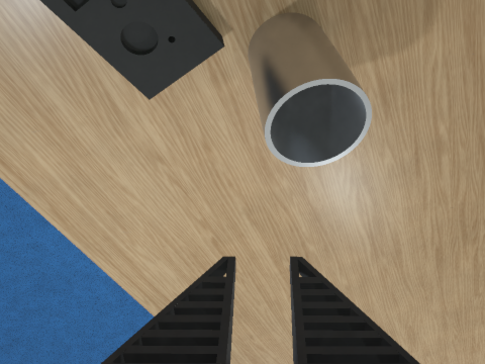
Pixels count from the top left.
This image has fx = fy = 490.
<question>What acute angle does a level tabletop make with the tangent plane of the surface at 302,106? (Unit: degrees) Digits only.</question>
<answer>87</answer>
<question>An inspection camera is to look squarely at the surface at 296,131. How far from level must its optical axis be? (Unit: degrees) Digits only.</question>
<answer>2</answer>
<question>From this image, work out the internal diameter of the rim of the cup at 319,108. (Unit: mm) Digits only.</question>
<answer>81</answer>
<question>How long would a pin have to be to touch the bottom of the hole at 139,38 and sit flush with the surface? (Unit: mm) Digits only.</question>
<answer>7</answer>
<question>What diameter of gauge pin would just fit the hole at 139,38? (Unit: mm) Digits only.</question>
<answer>32</answer>
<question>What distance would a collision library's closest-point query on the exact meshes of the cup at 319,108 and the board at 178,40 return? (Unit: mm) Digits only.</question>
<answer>26</answer>
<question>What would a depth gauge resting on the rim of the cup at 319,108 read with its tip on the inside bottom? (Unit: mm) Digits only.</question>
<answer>115</answer>
